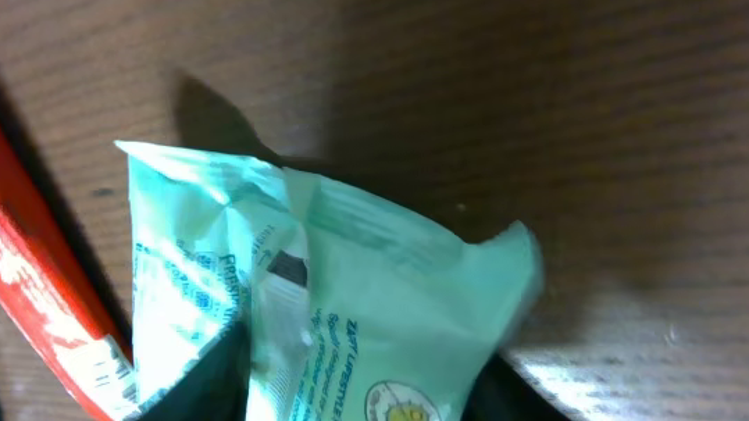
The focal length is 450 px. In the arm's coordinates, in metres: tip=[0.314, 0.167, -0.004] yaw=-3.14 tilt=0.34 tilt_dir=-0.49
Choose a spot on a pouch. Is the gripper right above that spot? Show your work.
Pouch: pixel (357, 309)
Going straight down, the gripper lands at: (338, 359)
Offset right in the image: about 0.006 m
Offset up in the image: about 0.018 m
Image right, in the arm's axes = (cos(yaw), sin(yaw)) = (cos(-3.14), sin(-3.14)) = (-1.000, -0.002)
Image up, in the arm's axes = (-sin(yaw), cos(yaw)) = (0.002, -1.000)
Move = offset right * image right + offset up * image up = 0.006 * (-1.000, -0.002) + 0.018 * (0.002, -1.000) = (-0.006, -0.018) m
New position = tip + move = (0.314, 0.167) + (-0.006, -0.018) = (0.308, 0.149) m
Length of the move = sqrt((-0.006)^2 + (-0.018)^2) = 0.019 m
Lined up (within 0.02 m)? 0.019 < 0.02, so yes
